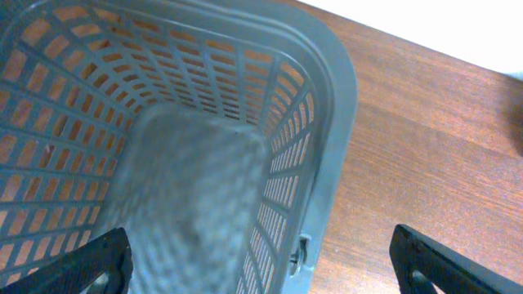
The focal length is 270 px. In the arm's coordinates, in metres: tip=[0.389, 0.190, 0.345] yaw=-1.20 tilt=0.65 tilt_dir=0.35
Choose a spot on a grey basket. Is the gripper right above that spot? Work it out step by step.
Grey basket: at (178, 100)
Going straight down, the gripper lands at: (258, 209)
Error right in the picture ≈ -0.128 m
Error up in the picture ≈ 0.166 m
Picture right, in the arm's axes = (cos(yaw), sin(yaw)) = (cos(-1.20), sin(-1.20)) = (0.362, -0.932)
Picture up, in the arm's axes = (-sin(yaw), cos(yaw)) = (0.932, 0.362)
Move = error right × picture right + error up × picture up = -0.128 × (0.362, -0.932) + 0.166 × (0.932, 0.362) = (0.108, 0.179) m
Goal = tip + move = (0.389, 0.190) + (0.108, 0.179) = (0.497, 0.369) m
Length of the move = √(0.108² + 0.179²) = 0.209 m
Lined up (within 0.02 m)? 0.209 ≥ 0.02, so no
